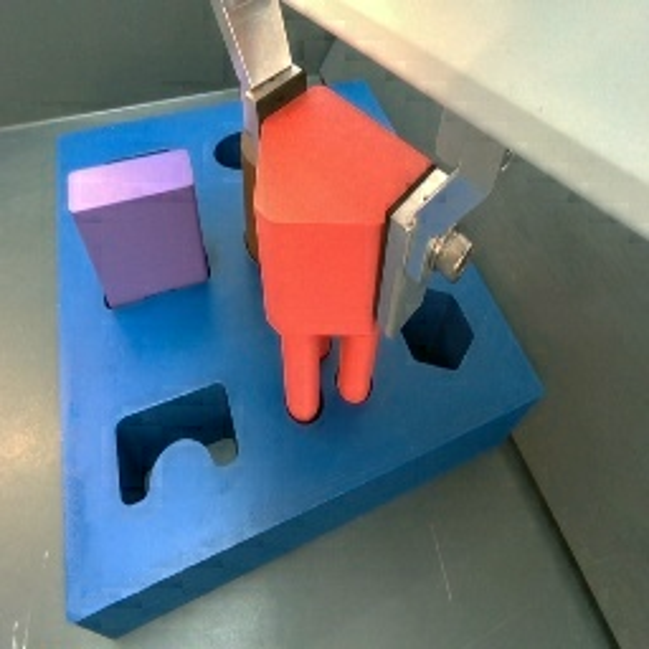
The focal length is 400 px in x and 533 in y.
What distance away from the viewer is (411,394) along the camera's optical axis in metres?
0.20

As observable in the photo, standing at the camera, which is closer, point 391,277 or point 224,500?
point 391,277

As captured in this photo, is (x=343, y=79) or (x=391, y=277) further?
(x=343, y=79)

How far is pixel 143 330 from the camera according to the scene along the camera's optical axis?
0.20 metres

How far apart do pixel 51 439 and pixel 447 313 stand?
236 mm

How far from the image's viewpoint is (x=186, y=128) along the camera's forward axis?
0.28m

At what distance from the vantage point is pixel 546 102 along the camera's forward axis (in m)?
0.06

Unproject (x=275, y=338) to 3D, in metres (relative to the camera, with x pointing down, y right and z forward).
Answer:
(0.005, -0.022, 0.207)

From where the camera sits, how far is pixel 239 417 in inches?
7.33

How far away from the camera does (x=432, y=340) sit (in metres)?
0.25

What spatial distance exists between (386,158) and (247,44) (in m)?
0.05

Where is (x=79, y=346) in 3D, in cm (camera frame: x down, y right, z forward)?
(0.8, -11.8, 19.5)

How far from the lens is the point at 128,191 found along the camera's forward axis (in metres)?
0.17

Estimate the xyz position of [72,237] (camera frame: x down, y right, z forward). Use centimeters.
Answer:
(-3.8, -14.1, 22.5)

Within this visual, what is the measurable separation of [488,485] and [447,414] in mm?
65

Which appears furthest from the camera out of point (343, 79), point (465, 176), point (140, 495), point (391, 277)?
point (343, 79)

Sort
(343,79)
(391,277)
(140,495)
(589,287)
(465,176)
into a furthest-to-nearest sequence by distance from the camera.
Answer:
(343,79) → (589,287) → (140,495) → (391,277) → (465,176)

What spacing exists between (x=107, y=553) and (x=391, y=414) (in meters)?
0.13

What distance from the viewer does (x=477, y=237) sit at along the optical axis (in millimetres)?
275

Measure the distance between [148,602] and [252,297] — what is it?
118 mm

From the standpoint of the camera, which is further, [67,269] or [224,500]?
[67,269]

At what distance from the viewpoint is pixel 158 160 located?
7.23 inches

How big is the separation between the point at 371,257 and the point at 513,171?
196 mm
